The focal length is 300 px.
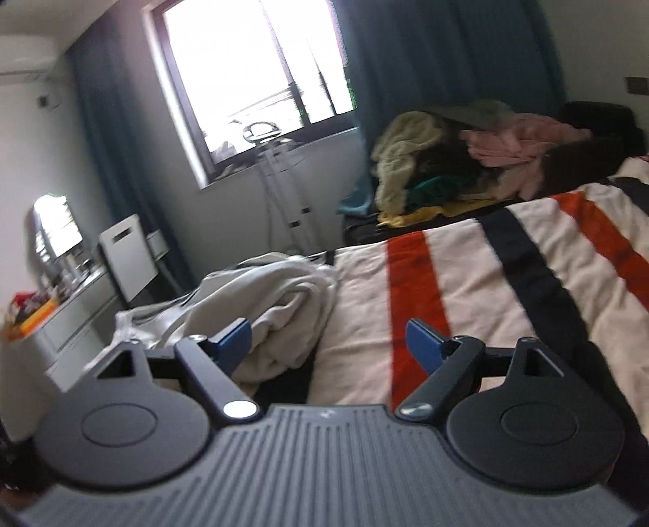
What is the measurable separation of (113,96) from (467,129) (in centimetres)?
219.2

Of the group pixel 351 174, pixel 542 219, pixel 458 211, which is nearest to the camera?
pixel 542 219

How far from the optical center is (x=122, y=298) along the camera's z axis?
46.21 inches

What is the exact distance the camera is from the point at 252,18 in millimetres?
1448

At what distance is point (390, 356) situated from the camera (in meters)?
0.406

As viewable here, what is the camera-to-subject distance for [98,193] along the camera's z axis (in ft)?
5.452

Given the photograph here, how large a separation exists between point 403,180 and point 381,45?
2.599ft

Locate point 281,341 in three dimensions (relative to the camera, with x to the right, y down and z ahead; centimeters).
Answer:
(-7.5, 12.9, 43.2)

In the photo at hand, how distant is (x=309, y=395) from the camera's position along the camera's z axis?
1.268 ft

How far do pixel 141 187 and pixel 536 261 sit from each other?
83.26 inches

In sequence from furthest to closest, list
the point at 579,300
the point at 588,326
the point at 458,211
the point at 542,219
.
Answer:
the point at 458,211 > the point at 542,219 > the point at 579,300 > the point at 588,326

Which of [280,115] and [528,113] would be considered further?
[280,115]

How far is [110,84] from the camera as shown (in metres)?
1.409

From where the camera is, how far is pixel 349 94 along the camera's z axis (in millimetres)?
1476

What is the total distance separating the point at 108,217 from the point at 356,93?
6.091ft

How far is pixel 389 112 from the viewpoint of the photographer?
58.09 inches

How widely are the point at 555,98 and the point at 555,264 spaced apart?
1660 millimetres

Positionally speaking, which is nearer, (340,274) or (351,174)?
(340,274)

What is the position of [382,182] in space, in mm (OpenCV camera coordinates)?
(228, -326, 1341)

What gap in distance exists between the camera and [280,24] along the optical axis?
4.794 feet

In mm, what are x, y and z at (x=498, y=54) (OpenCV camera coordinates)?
(958, -1148, 1269)

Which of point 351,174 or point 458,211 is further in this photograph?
point 351,174

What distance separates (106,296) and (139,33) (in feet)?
5.790
